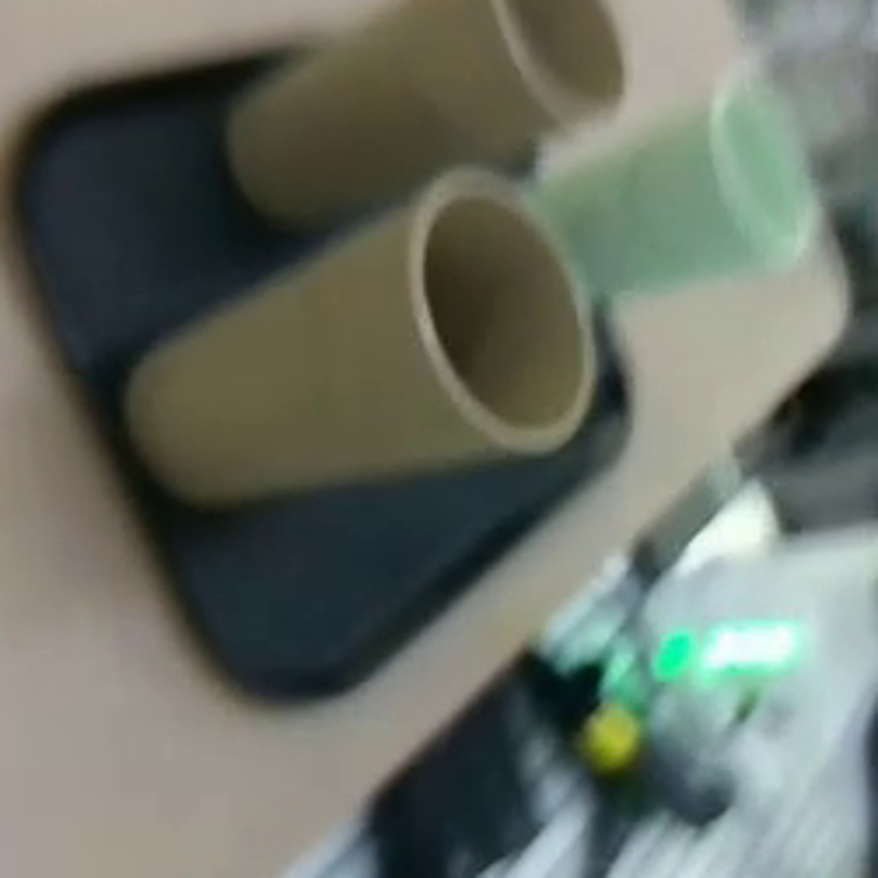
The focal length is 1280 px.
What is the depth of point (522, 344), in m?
0.431
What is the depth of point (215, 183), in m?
0.513
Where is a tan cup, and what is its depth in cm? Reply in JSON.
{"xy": [421, 344], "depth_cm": 36.5}
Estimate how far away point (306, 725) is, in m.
0.497
